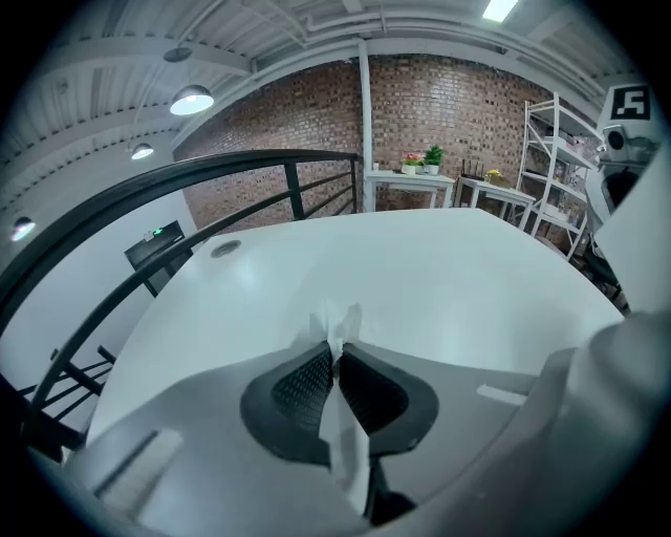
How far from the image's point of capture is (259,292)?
0.588ft

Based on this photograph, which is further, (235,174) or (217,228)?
(235,174)

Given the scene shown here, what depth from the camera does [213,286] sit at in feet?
0.632

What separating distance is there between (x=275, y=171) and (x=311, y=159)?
78.92 inches

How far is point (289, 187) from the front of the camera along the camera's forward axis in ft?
2.756

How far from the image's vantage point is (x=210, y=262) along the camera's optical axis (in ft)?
0.814

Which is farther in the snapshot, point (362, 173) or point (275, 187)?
point (275, 187)

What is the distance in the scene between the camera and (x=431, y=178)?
1.178 m

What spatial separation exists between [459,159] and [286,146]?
8.335ft

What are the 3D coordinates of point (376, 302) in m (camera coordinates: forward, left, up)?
(0.154, -0.041, -0.037)

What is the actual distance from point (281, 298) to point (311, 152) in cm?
109.8

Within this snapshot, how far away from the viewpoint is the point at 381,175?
1302mm

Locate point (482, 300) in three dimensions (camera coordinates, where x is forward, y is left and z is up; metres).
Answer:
(0.134, -0.160, -0.038)

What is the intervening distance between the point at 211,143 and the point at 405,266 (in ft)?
14.495

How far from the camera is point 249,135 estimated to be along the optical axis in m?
2.150

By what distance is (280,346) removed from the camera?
0.402 ft

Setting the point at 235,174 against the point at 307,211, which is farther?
the point at 235,174
